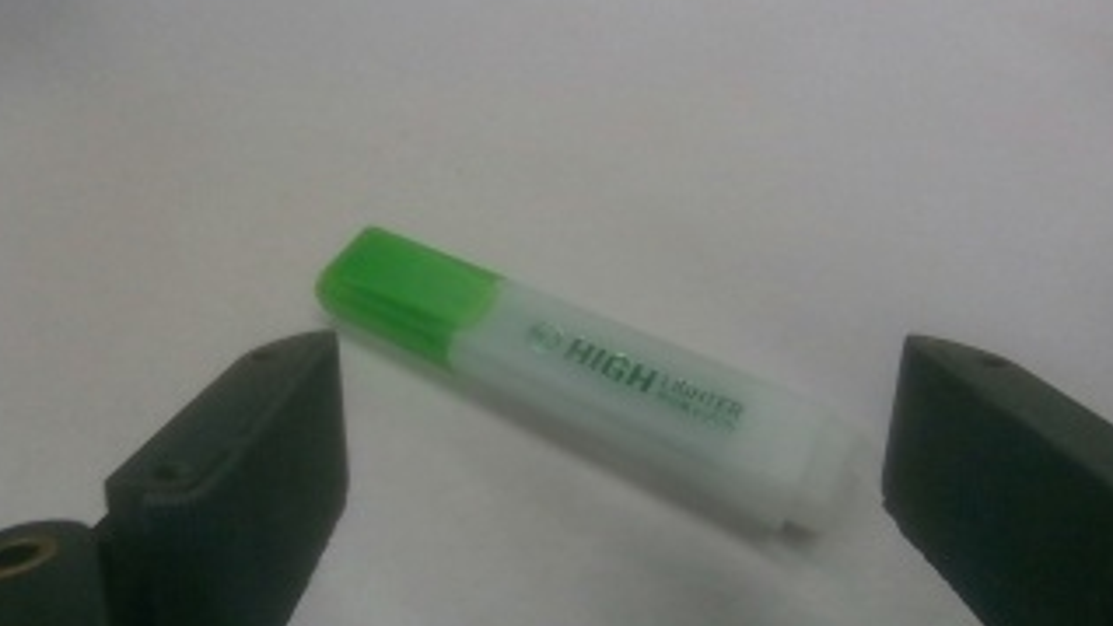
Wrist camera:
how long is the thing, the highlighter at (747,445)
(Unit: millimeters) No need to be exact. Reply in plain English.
It's 118 mm long.
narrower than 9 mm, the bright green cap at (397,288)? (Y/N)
N.
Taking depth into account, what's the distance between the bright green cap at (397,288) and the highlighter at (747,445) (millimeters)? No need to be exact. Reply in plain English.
About 80 mm apart.
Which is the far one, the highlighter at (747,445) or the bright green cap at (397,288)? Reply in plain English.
Probably the bright green cap.
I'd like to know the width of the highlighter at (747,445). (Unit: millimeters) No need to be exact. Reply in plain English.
Looks like 23 mm.
